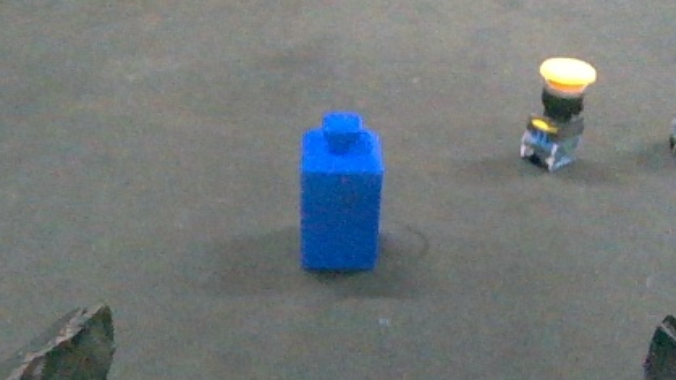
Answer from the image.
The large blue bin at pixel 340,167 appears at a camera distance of 0.365 metres.
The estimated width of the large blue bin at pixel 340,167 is 0.045 metres.
